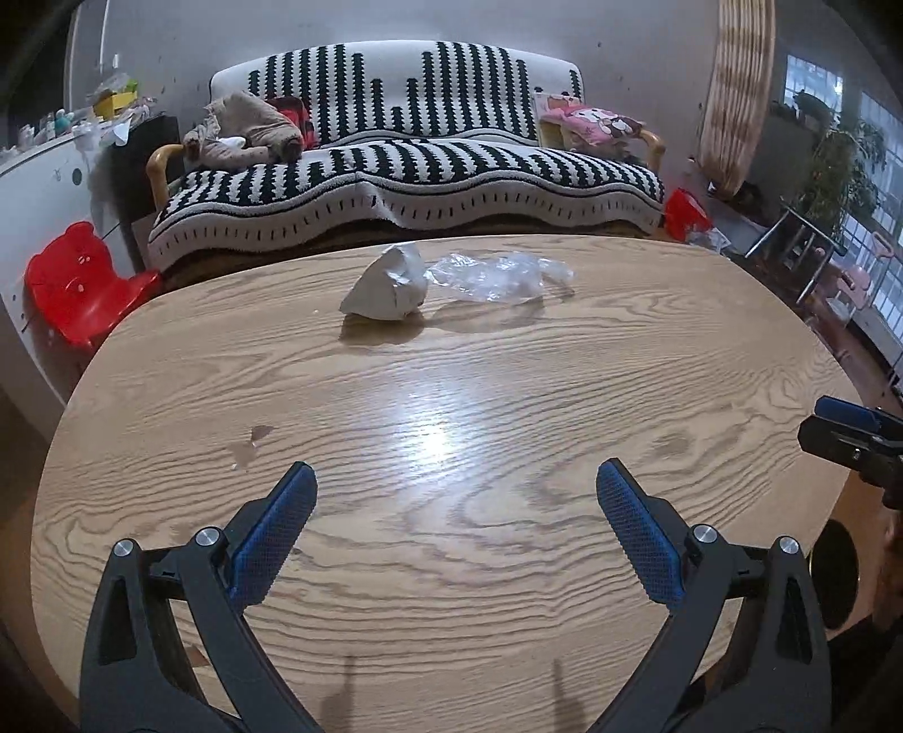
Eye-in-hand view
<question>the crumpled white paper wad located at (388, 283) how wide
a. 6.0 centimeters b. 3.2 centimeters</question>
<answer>a</answer>
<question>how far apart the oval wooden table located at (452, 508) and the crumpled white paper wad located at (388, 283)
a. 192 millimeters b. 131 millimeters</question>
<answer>a</answer>
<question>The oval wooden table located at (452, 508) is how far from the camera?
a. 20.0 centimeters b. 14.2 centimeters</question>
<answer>a</answer>
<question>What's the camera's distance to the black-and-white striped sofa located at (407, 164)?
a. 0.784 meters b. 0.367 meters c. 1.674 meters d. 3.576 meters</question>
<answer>a</answer>
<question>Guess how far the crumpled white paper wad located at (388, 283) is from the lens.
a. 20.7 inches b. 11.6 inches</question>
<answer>b</answer>
